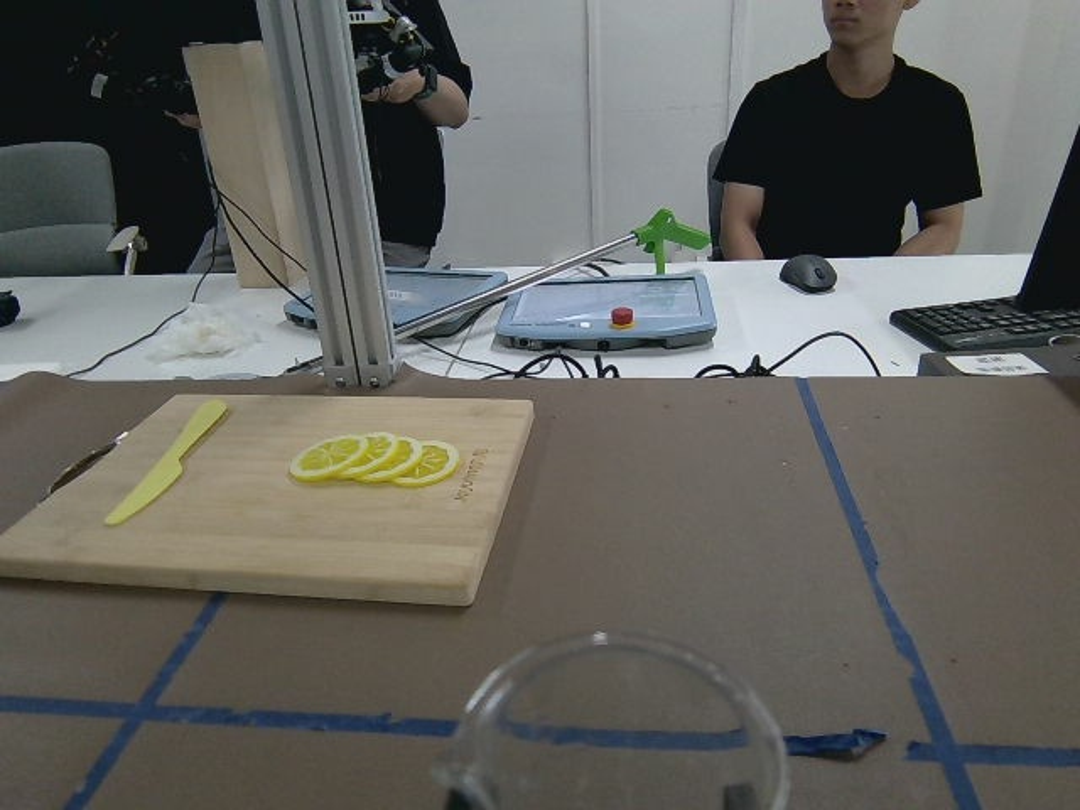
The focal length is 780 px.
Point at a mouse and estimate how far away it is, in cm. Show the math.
Position in the image: (807, 270)
Edges: (780, 274), (836, 274)
Apparent span = 836 - 780 = 56 px
Actual span ≈ 8.4 cm
Depth = focal length · actual span / apparent span = 780 · 8.4 / 56 = 117.0 cm
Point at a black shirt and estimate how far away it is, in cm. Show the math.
Position in the image: (837, 161)
Edges: (722, 157), (974, 152)
Apparent span = √((974 - 722)² + (157 - 152)²) = 252 px
Actual span ≈ 50.0 cm
Depth = focal length · actual span / apparent span = 780 · 50.0 / 252 = 154.8 cm
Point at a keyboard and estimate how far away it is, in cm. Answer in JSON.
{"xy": [991, 324], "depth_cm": 99.6}
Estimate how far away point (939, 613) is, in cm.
43.4
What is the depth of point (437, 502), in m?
0.526
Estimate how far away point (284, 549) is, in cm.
49.1
